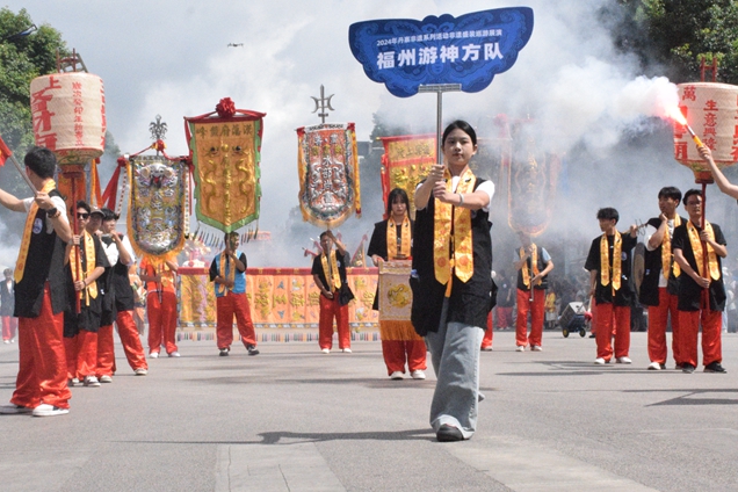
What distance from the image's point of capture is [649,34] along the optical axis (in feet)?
111

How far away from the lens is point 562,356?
1697cm

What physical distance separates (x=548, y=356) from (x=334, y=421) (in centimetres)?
931

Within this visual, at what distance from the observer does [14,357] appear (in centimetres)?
1897

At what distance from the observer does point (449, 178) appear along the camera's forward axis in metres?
7.44

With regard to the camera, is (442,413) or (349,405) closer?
(442,413)

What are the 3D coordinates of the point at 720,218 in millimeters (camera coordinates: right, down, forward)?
(11584, -904, 40954)

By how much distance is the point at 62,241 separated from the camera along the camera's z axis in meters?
9.17

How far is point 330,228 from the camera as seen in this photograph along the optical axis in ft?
73.2

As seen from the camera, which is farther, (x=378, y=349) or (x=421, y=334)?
(x=378, y=349)

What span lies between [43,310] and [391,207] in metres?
4.11

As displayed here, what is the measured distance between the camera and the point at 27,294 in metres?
8.88

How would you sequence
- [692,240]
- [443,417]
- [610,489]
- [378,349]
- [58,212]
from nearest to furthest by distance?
[610,489]
[443,417]
[58,212]
[692,240]
[378,349]

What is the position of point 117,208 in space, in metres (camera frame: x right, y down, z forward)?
(-3.66, -0.55, 17.80)

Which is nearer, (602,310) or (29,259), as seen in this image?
(29,259)

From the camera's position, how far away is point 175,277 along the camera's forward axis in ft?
62.2

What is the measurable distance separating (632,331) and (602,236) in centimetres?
1390

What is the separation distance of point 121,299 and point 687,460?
27.9ft

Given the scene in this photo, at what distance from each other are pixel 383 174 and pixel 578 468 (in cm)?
1528

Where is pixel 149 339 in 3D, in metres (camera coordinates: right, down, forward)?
(-3.22, 1.37, 17.92)

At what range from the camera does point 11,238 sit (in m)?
59.3

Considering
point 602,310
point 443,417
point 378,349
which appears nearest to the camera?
point 443,417

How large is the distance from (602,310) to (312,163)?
8.16m
